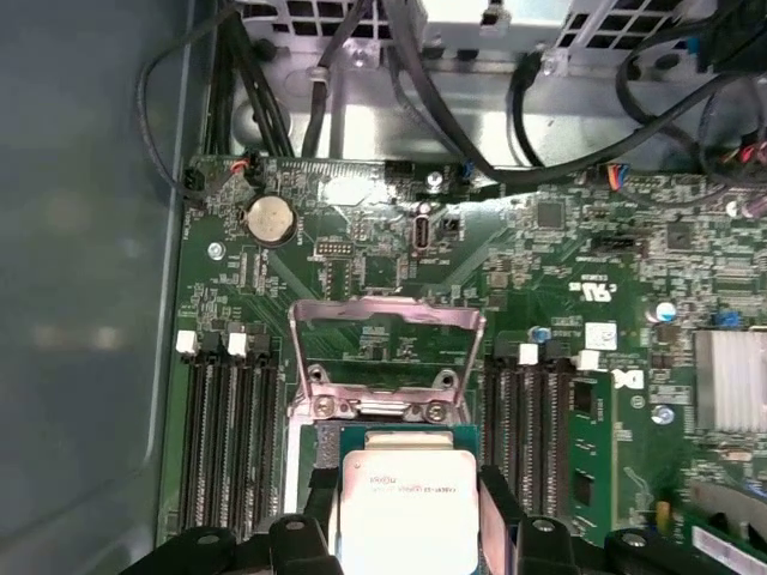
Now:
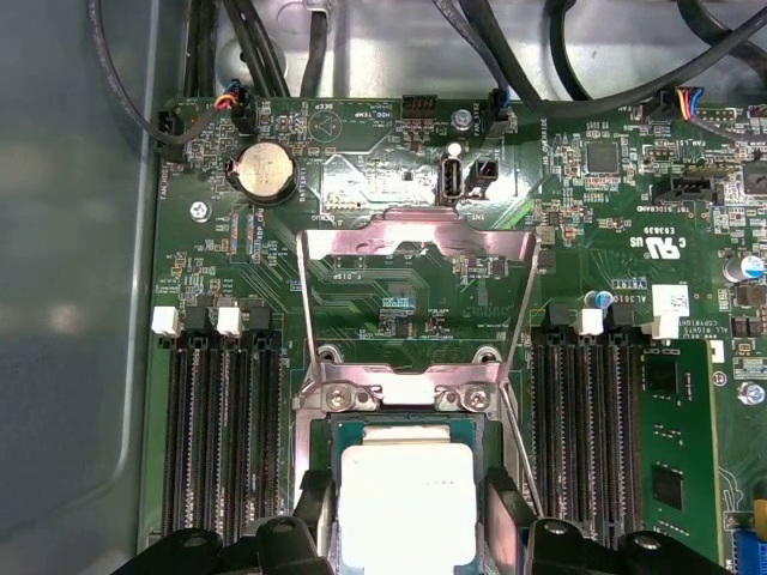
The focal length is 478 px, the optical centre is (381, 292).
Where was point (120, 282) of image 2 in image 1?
[150, 307]
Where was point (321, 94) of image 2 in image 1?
[319, 150]
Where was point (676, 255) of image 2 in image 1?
[607, 298]
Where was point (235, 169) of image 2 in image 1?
[246, 218]
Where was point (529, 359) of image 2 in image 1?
[481, 381]
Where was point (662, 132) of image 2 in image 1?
[601, 195]
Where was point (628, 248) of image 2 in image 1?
[567, 291]
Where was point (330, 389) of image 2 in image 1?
[317, 401]
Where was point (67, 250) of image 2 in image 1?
[115, 289]
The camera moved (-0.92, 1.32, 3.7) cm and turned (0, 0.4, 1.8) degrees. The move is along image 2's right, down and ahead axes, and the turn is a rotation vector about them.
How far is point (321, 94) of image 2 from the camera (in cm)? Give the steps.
Same point in image 1: (319, 150)
Lens distortion: small
With the camera's turn undone = (319, 150) rotated by (0, -0.4, -1.8) degrees = (311, 152)
Shift in y = 152 − 94 = 58 px
Pixels from centre = 152 − 292 = -140 px
Depth = (focal length × move down − pixels from centre × move ahead) / shift = (478 × 1.32 − (-140) × 3.7) / 58 = (630.96 − (-518)) / 58 = 1148.96 / 58 = 19.8 cm
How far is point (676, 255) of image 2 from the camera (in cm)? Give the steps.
Same point in image 1: (607, 298)
Lens distortion: small
With the camera's turn undone = (607, 298) rotated by (0, -0.4, -1.8) degrees = (603, 291)
Shift in x = 603 − 676 = -73 px
Pixels from centre = 603 − 381 = 222 px
Depth = (focal length × move right − pixels from centre × move ahead) / shift = (478 × (-0.92) − 222 × 3.7) / (-73) = (-439.76 − 821.4) / (-73) = -1261.16 / (-73) = 17.3 cm
